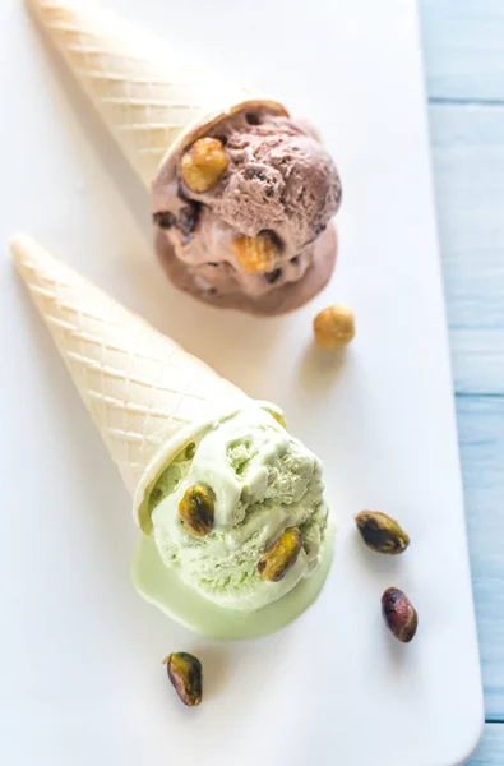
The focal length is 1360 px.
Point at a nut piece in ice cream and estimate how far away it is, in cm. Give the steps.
Pixel: (203, 165)
Edge pixels: (192, 190), (216, 138)
Size in pixels = √((216 − 192)² + (190 − 138)²) = 57 px
True size ≈ 1.8 cm
Distance = focal length × true size / size in pixels = 1360 × 1.8 / 57 = 42.9 cm
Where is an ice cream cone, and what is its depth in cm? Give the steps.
Pixel: (124, 373)
Edge pixels: (19, 235), (183, 447)
Size in pixels = √((183 − 19)² + (447 − 235)²) = 268 px
True size ≈ 8.5 cm
Distance = focal length × true size / size in pixels = 1360 × 8.5 / 268 = 43.1 cm
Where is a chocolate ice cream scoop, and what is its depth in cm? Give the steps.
Pixel: (248, 212)
Edge pixels: (235, 307), (266, 107)
Size in pixels = √((266 − 235)² + (307 − 107)²) = 202 px
True size ≈ 6.4 cm
Distance = focal length × true size / size in pixels = 1360 × 6.4 / 202 = 43.1 cm
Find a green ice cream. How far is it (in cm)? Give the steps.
Pixel: (243, 510)
Edge pixels: (214, 604), (271, 415)
Size in pixels = √((271 − 214)² + (604 − 415)²) = 197 px
True size ≈ 5.9 cm
Distance = focal length × true size / size in pixels = 1360 × 5.9 / 197 = 40.7 cm
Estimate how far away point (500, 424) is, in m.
0.480
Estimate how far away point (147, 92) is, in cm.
45.1
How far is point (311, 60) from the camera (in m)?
0.485
